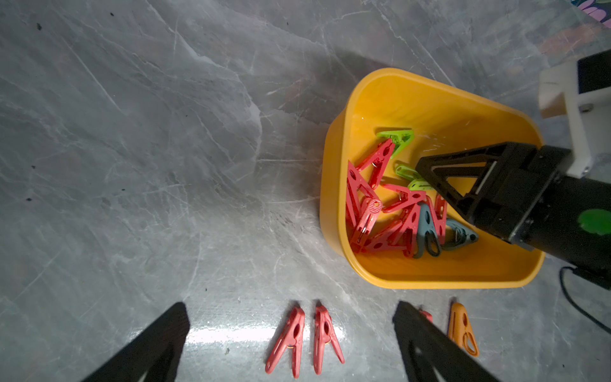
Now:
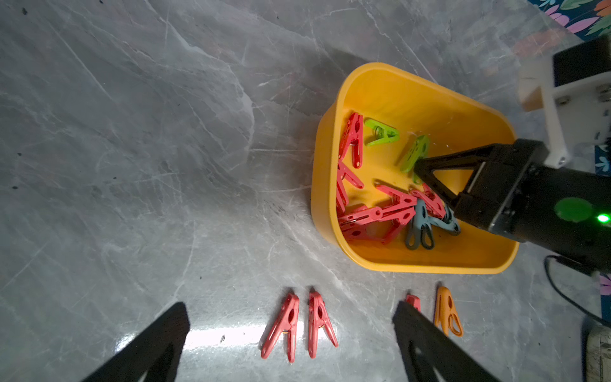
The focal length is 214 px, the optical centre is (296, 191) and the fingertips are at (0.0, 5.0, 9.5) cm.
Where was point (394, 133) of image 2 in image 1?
[408, 136]
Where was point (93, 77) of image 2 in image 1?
[103, 89]
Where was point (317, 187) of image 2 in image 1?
[326, 197]
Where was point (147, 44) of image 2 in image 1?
[156, 55]
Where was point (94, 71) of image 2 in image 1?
[104, 84]
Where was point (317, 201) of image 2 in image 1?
[326, 212]
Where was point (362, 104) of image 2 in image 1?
[374, 110]
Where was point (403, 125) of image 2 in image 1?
[416, 128]
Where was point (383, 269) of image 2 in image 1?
[393, 286]
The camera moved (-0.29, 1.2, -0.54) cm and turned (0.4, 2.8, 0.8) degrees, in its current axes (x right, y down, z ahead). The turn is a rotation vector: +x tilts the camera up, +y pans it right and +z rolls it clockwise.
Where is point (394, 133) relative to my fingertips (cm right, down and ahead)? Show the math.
In image 1: (408, 136)
Lens distortion: small, but non-square pixels can throw off triangulation
Estimated depth ≈ 25.9 cm
Right of the camera ≈ 11.9 cm
Down from the camera ≈ -6.6 cm
From the fingertips = (right, down, depth) - fingertips = (11.9, -6.6, 25.9) - (0.0, 5.0, 9.5) = (11.9, -11.6, 16.4) cm
Would closing now pinch that exact spot? no
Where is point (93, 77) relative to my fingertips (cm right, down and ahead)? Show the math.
In image 1: (103, 89)
Lens distortion: small
Without the rotation = (103, 89) rotated by (-0.4, -2.8, -0.8) degrees = (82, 89)
Parallax in y = 89 - 77 = 12 px
Pixels from centre = 89 - 191 = -102 px
Depth = (focal length × move down - pixels from centre × move ahead) / parallax = (214 × 1.2 - (-102) × (-0.54)) / 12 = (256.8 - 55.08) / 12 = 201.72 / 12 = 16.8 cm
Right of the camera ≈ -16.0 cm
Down from the camera ≈ -8.5 cm
From the fingertips = (right, down, depth) - fingertips = (-16.0, -8.5, 16.8) - (0.0, 5.0, 9.5) = (-16.0, -13.5, 7.3) cm
Would closing now pinch that exact spot? no
